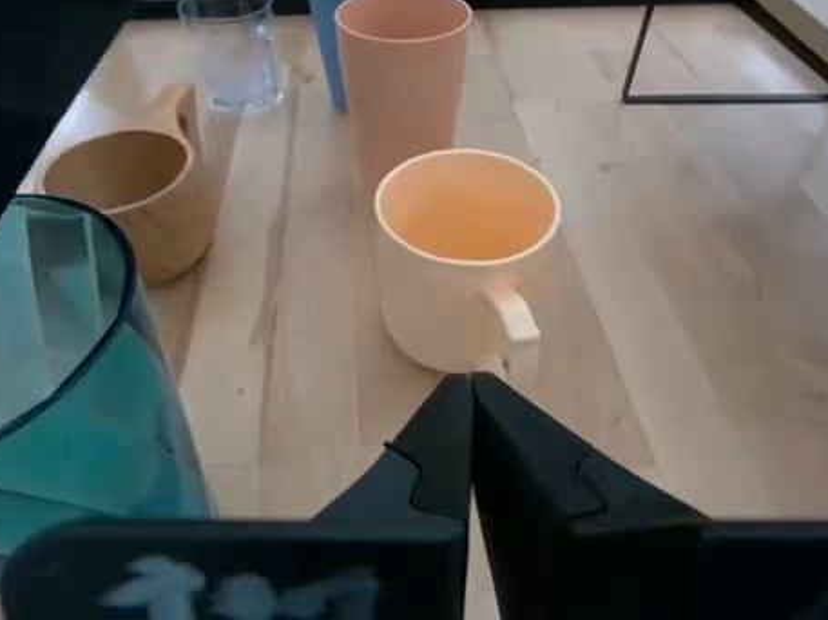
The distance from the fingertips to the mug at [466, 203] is 21 centimetres.
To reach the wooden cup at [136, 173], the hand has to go left.
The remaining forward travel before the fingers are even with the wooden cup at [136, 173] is 28 centimetres.
